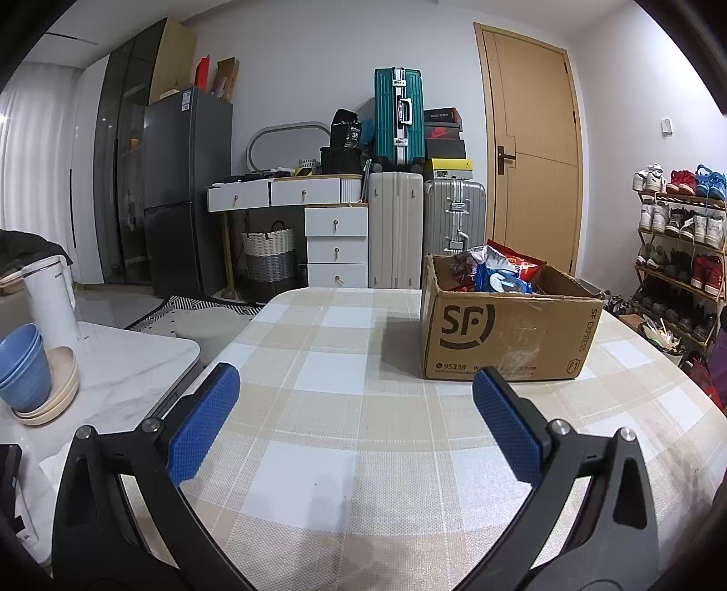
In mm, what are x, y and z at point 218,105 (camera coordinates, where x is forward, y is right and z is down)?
(1525, -980, -1285)

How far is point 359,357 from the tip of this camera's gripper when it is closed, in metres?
0.210

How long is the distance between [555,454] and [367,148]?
5.467 feet

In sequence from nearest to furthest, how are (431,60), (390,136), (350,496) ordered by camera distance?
(350,496) → (390,136) → (431,60)

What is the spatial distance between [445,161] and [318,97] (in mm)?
1046

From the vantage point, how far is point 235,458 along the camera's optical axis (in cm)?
17.8

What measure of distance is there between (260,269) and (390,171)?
3.098ft

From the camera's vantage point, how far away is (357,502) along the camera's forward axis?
0.488 ft

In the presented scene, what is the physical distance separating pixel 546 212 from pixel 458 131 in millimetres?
1055

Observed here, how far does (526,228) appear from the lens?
1881 millimetres

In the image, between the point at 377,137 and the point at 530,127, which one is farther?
the point at 530,127

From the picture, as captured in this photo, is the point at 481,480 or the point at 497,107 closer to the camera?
the point at 481,480

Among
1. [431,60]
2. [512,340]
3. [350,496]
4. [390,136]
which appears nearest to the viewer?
[350,496]

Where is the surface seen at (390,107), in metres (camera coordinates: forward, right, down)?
(1.315, 0.193, -0.980)

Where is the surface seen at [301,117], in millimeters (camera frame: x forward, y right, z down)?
(1747, -389, -1208)

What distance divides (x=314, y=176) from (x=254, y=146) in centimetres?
76.3

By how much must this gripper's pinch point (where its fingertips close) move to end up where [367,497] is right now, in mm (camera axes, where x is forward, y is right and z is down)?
(23, 8, 113)

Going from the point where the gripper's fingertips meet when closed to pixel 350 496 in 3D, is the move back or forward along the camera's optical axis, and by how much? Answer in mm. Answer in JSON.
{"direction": "forward", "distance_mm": 23}

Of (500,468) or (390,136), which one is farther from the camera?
(390,136)

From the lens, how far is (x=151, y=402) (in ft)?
1.074

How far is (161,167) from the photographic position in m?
1.435

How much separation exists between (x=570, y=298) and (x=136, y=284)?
2.569 meters

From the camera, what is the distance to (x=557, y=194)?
69.58 inches

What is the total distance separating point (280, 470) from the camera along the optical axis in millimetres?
173

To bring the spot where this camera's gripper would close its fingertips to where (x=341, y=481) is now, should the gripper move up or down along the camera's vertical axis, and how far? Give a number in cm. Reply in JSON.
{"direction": "down", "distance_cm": 10.9}

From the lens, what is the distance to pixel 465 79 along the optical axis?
5.127 feet

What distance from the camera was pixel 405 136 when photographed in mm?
1365
